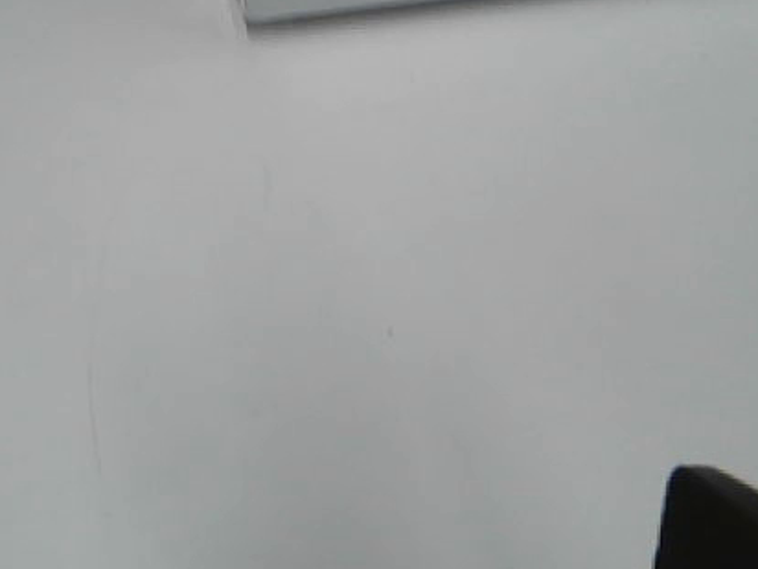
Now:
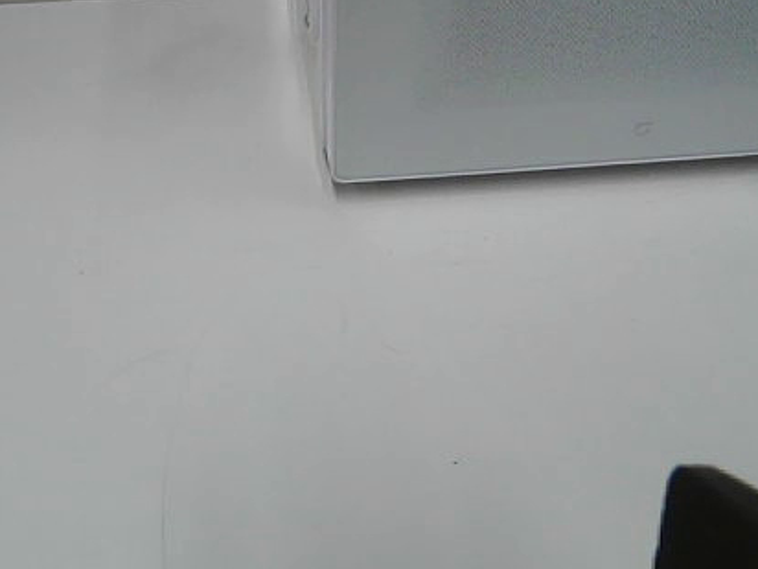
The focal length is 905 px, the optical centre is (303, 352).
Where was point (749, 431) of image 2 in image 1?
[689, 277]
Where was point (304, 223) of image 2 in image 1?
[215, 70]
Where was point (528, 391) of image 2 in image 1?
[464, 248]
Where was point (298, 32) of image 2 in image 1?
out of view
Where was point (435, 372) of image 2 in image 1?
[365, 234]
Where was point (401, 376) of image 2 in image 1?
[331, 241]
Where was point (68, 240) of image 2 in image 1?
out of view
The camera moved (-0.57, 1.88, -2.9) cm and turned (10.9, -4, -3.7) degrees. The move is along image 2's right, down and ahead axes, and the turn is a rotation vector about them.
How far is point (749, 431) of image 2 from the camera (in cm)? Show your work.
Match in image 1: (689, 277)
Lens distortion: small
With the camera's turn undone = (689, 277) rotated by (-10.9, 4, 3.7) degrees = (767, 478)
Shift in y = 478 - 431 = 47 px
Pixels from centre = 478 - 352 = 126 px
Depth = (focal length × move down - pixels from centre × move ahead) / shift = (905 × 1.88 - 126 × (-2.9)) / 47 = (1701.4 - (-365.4)) / 47 = 2066.8 / 47 = 44.0 cm
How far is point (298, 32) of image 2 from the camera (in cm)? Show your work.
Match in image 1: out of view, so can't triangulate
Depth by eye ≈ 66.6 cm
